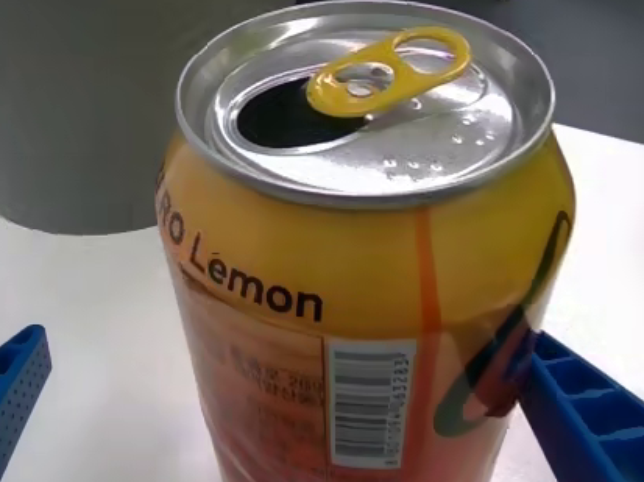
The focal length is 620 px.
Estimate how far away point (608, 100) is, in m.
1.499
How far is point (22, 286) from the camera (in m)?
0.233
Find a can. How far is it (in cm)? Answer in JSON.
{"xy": [364, 259], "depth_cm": 7.3}
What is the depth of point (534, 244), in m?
0.078
